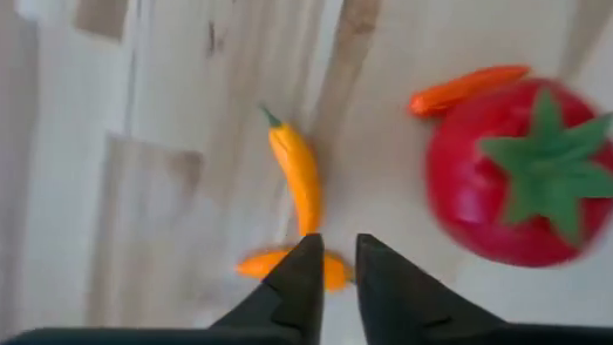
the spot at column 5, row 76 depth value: 16.2cm
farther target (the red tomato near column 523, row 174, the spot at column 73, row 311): the spot at column 73, row 311
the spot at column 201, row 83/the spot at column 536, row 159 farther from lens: the spot at column 201, row 83
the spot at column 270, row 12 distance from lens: 16.3cm
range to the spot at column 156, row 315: 18.5cm
